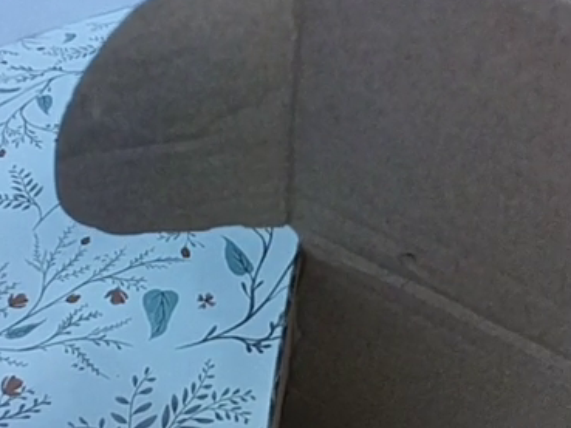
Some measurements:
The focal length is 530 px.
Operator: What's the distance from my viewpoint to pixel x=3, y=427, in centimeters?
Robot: Looks like 20.7 centimeters.
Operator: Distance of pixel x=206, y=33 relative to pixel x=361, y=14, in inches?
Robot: I'd say 0.8 inches.
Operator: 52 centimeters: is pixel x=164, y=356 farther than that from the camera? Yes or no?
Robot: no
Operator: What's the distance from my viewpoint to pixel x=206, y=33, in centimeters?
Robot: Depth: 6.7 centimeters.
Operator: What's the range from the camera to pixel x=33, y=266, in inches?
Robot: Close to 11.0 inches.
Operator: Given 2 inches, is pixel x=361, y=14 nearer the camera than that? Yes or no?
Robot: no
